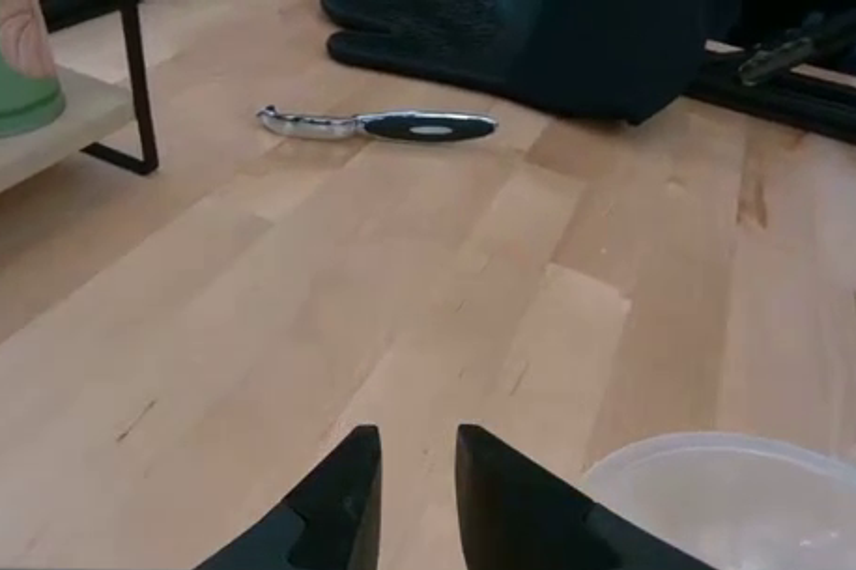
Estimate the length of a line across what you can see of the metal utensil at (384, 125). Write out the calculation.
Actual size ≈ 15.8 cm
Endpoints: (262, 122), (495, 128)
Size in the image = sqrt((495 - 262)^2 + (128 - 122)^2) = 233 px
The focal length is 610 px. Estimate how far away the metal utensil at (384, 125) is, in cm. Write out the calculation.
Depth = focal length * actual size / size in the image = 610 * 15.8 / 233 = 41.4 cm
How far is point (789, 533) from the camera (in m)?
0.197
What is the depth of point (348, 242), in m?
0.328
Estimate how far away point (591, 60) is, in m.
0.454
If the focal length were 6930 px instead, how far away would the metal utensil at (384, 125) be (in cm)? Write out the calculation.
Depth = focal length * actual size / size in the image = 6930 * 15.8 / 233 = 469.9 cm
